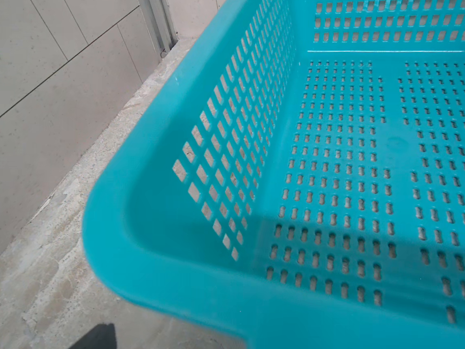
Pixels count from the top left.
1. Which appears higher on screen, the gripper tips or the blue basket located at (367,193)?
the blue basket located at (367,193)
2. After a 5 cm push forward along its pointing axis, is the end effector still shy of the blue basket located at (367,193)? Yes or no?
yes
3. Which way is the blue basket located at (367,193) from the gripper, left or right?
right
